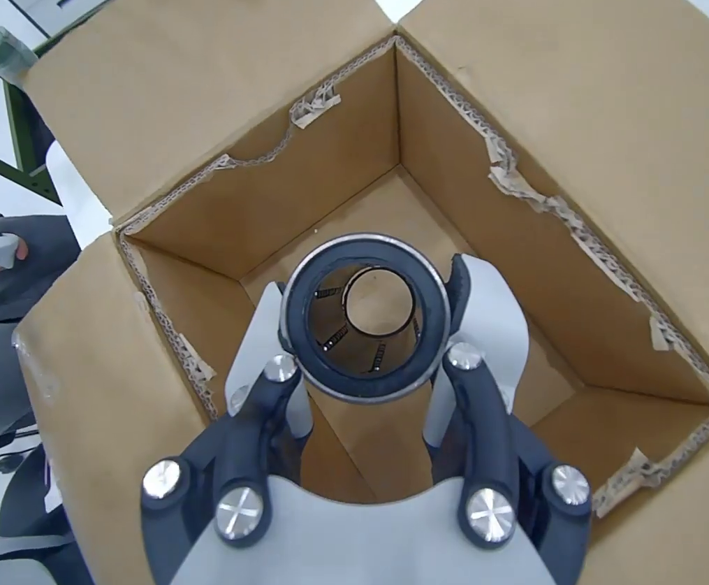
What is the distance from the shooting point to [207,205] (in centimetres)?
23.8

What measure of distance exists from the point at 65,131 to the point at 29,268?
0.452m

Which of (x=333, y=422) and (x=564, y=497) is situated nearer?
(x=564, y=497)

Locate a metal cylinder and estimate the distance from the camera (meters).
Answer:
(362, 384), 0.094 meters

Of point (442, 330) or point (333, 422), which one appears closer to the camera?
point (442, 330)

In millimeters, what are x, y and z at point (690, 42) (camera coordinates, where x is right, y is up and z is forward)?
(180, 135, 145)

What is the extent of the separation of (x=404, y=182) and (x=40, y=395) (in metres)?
0.341

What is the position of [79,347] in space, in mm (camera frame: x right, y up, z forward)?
(-170, -34, 209)

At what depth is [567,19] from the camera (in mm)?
168

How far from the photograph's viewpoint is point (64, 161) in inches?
16.92

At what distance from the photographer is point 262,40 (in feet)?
0.676

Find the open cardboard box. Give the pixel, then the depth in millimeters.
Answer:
[573,159], 167 millimeters

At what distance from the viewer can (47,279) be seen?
537 mm

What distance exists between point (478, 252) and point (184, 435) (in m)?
0.279

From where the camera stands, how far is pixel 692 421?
15.1cm

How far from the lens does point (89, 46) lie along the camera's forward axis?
0.204 meters

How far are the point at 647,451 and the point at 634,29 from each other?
232 mm

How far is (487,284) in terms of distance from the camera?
96 millimetres

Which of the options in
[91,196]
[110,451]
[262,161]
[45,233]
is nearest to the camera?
[110,451]
